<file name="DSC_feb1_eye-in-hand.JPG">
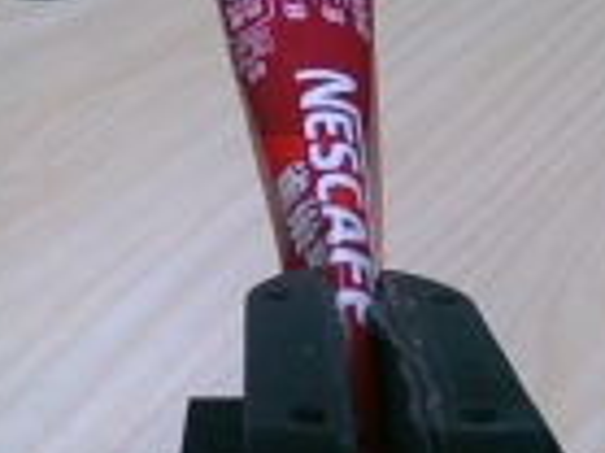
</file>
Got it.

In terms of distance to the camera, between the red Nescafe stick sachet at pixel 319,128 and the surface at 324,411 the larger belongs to the red Nescafe stick sachet at pixel 319,128.
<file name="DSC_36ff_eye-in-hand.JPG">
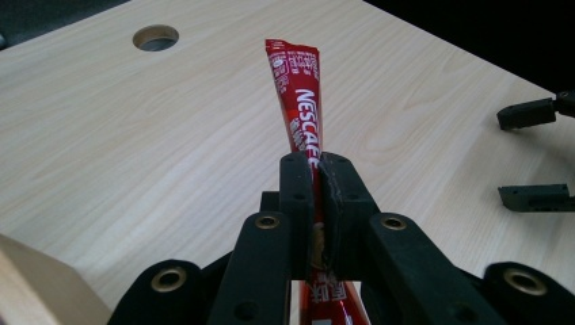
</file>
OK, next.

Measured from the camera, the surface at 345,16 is 15.1 in away.
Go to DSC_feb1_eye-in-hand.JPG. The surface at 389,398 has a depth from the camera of 3.7 in.
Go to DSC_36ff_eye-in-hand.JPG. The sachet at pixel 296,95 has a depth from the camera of 4.9 in.
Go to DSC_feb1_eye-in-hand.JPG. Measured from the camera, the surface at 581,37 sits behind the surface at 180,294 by 3.8 in.
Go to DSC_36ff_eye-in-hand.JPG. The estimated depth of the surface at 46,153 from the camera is 9.4 in.
